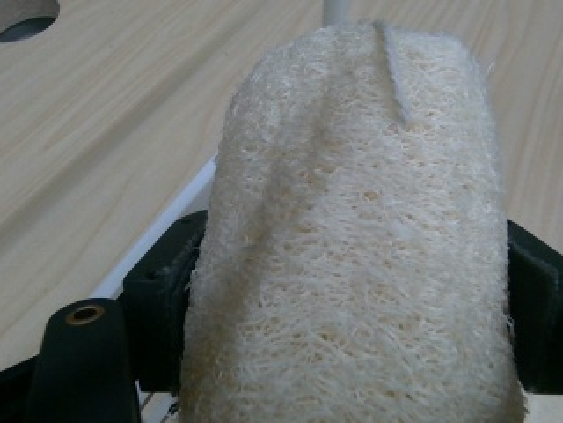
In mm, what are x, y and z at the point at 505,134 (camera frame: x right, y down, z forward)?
(116, -39, 189)

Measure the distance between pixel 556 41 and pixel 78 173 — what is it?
0.279 meters

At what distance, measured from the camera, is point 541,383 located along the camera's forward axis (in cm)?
6.6

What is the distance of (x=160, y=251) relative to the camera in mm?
79

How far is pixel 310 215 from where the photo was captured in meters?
0.056

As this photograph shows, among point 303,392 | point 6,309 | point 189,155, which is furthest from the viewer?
point 189,155

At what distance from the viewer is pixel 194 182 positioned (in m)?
0.165

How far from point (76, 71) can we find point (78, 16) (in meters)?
0.047

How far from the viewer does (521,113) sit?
0.195 meters

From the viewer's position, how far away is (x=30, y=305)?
154 mm

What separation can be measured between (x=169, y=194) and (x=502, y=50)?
0.207 m

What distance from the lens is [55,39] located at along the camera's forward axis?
0.750 feet

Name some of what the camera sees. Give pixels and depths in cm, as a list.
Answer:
- pale loofah sponge [354, 256]: 5.3 cm

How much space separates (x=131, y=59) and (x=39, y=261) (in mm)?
121

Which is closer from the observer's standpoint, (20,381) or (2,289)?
(20,381)

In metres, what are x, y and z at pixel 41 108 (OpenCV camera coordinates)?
(-0.123, -0.053, 0.204)

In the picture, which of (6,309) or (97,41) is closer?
(6,309)

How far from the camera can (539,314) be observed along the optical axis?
6.6 centimetres
